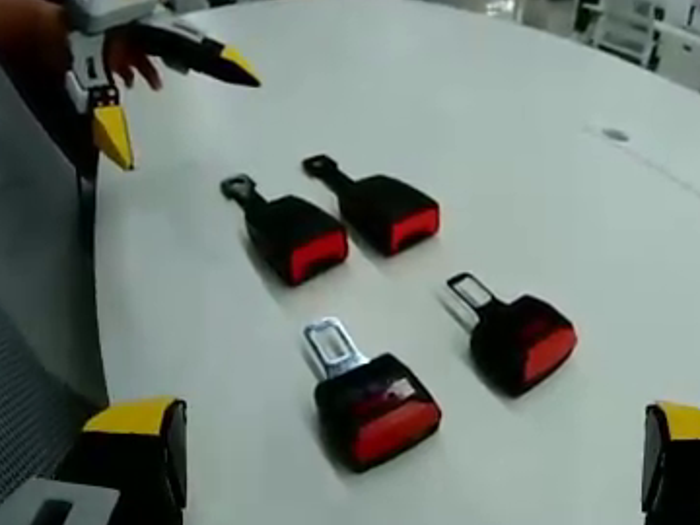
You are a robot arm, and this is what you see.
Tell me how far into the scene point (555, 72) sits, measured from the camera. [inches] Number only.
26.3

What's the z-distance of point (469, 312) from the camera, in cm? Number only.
26.1

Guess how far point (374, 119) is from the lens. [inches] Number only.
19.0

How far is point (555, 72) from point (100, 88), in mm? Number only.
762

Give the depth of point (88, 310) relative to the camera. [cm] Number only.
29.1

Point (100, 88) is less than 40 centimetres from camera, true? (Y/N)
Y.

